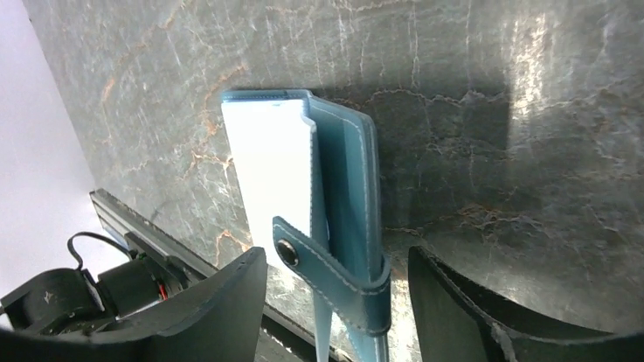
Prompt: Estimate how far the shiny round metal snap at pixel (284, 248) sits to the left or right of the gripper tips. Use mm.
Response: left by 17

